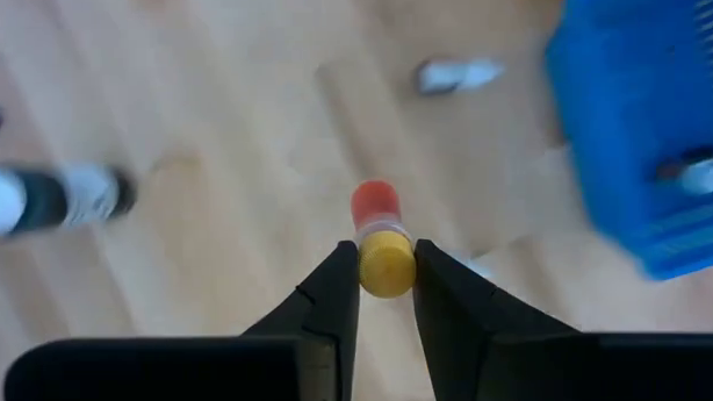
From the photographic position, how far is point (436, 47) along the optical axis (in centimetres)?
23.7

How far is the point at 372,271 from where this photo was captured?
97 mm

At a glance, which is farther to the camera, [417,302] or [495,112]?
[495,112]

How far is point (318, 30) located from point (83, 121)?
165mm

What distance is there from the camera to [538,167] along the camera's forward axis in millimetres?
242

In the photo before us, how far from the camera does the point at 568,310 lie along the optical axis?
0.813 feet

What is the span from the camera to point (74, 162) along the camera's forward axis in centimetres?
24.6

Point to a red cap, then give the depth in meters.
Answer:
(375, 201), 0.150 meters

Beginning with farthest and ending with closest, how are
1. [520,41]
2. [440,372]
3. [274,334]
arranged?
[520,41], [440,372], [274,334]

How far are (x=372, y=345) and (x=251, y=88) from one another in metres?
0.185

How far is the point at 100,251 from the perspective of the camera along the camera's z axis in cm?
25.0

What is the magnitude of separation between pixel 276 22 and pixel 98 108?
129mm

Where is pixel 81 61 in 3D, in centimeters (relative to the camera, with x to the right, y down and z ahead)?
(-17.8, -9.0, 24.2)

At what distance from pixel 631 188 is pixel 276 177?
0.649ft

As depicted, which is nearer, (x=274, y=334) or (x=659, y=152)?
(x=274, y=334)

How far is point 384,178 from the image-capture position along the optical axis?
0.801 ft

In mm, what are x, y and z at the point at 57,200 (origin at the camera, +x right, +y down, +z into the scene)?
(-145, 0, 182)

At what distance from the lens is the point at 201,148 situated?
9.62 inches
